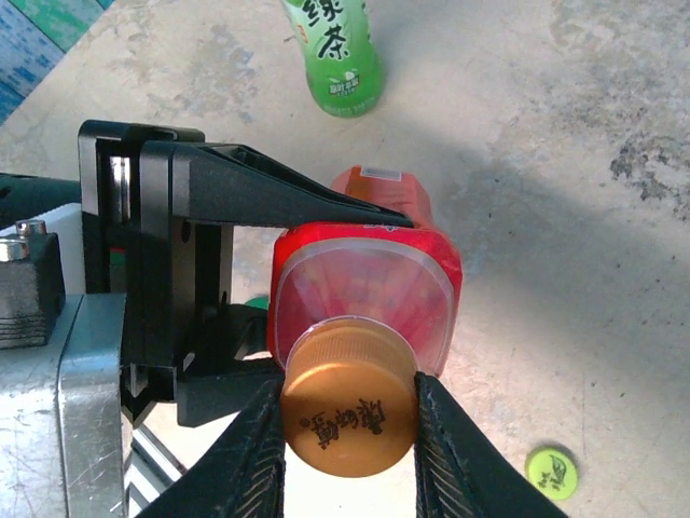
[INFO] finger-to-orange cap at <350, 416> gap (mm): 9
